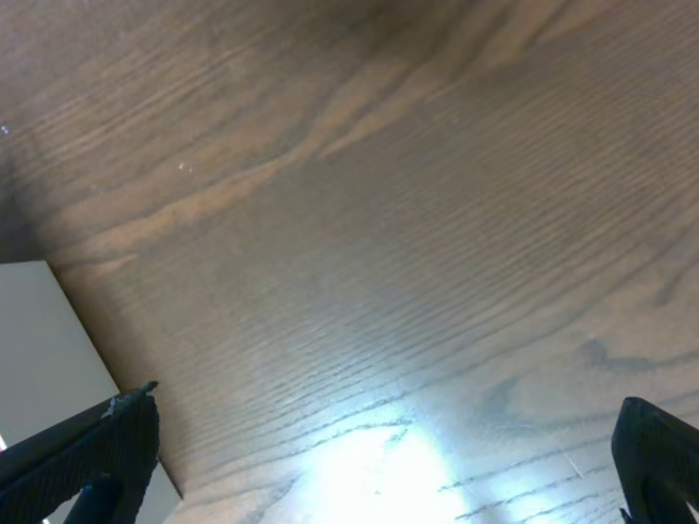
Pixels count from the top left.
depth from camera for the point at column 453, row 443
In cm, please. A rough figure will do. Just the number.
30
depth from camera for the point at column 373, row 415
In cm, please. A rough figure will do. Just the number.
31
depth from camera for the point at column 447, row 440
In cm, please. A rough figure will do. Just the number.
30
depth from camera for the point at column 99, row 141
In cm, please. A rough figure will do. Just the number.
32
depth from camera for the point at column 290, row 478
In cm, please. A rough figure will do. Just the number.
32
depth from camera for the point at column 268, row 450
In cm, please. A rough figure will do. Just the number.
32
